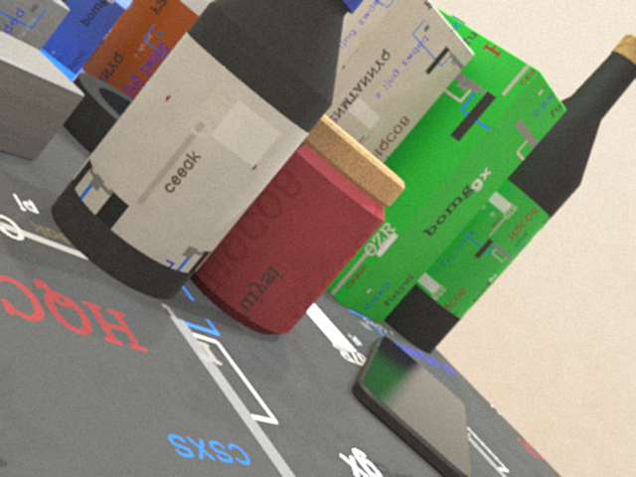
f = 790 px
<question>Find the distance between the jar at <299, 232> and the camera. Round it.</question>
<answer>roughly 14 in</answer>
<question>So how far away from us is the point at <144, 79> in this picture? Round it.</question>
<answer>roughly 21 in</answer>
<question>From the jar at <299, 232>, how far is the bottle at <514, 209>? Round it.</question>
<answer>roughly 12 in</answer>
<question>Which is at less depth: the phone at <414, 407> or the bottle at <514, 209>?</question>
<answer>the phone</answer>
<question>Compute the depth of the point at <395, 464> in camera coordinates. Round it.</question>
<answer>roughly 14 in</answer>
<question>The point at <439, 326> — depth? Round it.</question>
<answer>roughly 25 in</answer>
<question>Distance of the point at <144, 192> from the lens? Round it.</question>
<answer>roughly 12 in</answer>
